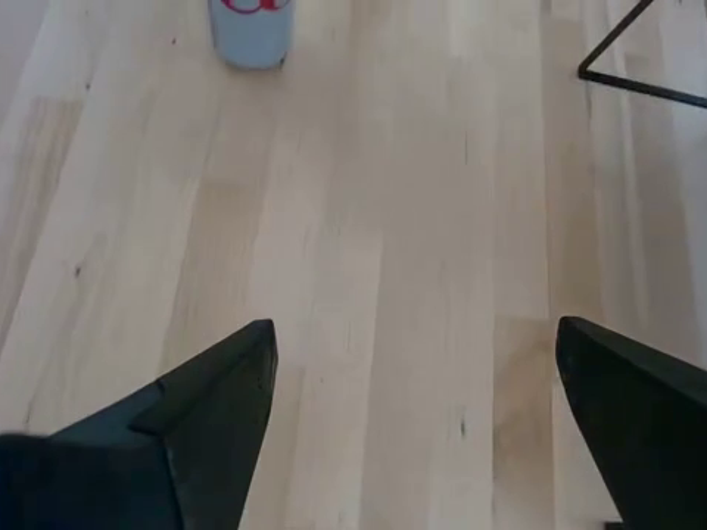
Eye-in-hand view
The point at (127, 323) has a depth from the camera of 0.319 meters.
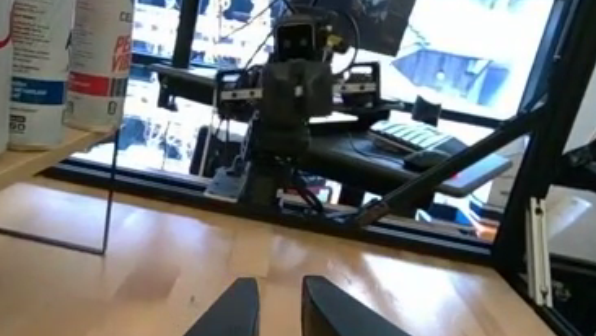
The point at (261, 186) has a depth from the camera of 0.760 meters.
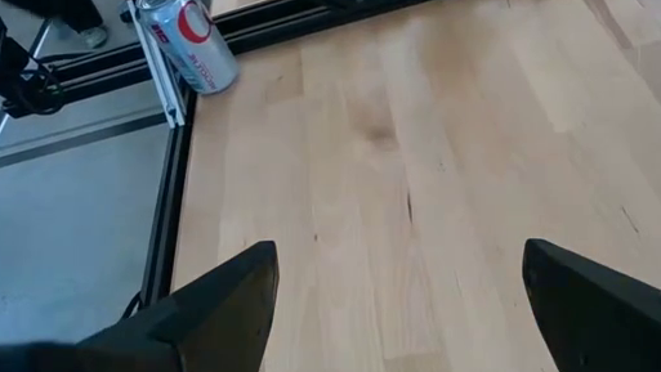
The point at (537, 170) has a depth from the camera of 0.353 meters.
